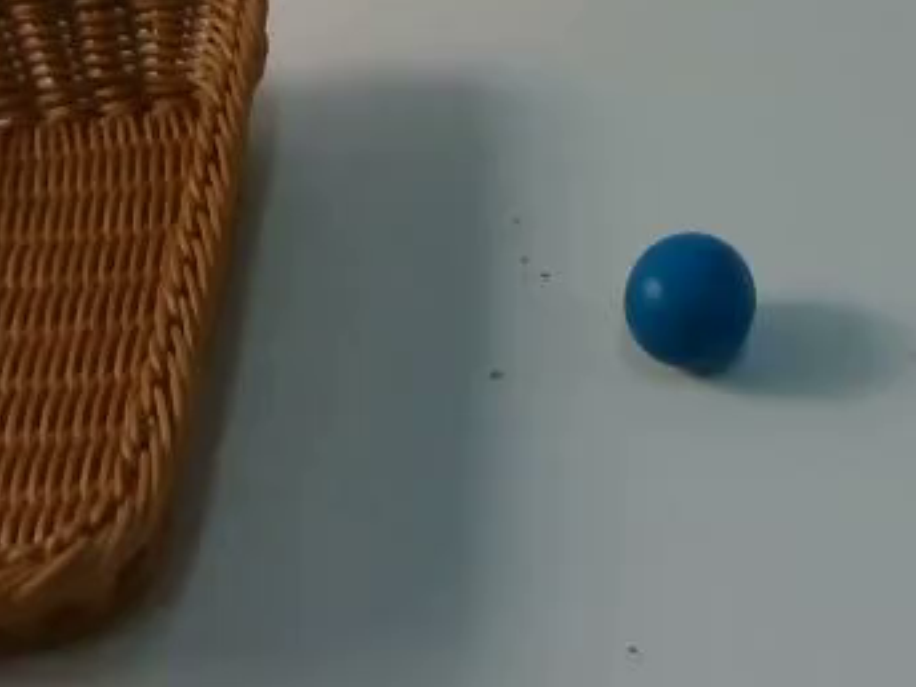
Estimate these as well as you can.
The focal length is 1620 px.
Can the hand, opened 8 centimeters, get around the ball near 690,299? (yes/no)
yes
